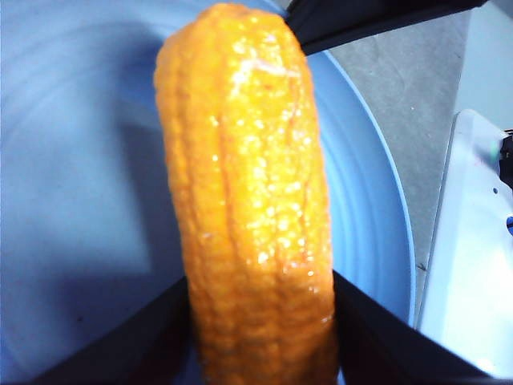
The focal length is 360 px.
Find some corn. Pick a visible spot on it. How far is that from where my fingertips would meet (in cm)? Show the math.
Where the fingertips would meet: pixel (265, 280), depth ≈ 12.3 cm
Corn: pixel (249, 208), depth ≈ 9.4 cm
Ahead = object depth - fingertip depth = 9.4 - 12.3 = -2.9 cm
Right of the fingertips ≈ -0.4 cm
Down from the fingertips ≈ -2.6 cm
Distance = √(ahead² + right² + down²) = √((-2.9)² + (-0.4)² + (-2.6)²) = 3.9 cm
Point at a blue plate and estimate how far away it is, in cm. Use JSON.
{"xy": [73, 201], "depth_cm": 15.1}
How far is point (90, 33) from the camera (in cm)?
15.3
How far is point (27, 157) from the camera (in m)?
0.14
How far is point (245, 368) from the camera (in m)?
0.10
